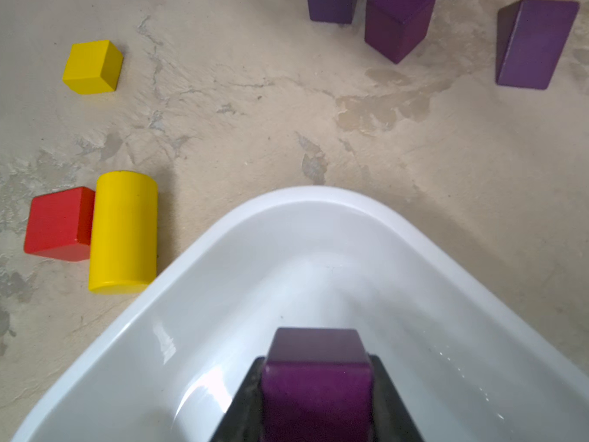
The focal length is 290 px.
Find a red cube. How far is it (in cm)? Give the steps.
Position in the image: (60, 223)
Edge pixels: (28, 220), (92, 225)
Span in pixels = √((92 − 28)² + (225 − 220)²) = 64 px
True span ≈ 3.3 cm
Distance = focal length × true span / span in pixels = 290 × 3.3 / 64 = 15.0 cm
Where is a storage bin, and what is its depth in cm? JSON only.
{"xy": [309, 194], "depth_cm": 10.1}
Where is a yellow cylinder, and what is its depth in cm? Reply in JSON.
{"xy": [123, 230], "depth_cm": 14.9}
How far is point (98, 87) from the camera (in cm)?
20.7
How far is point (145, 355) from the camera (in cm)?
11.2
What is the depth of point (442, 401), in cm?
13.4
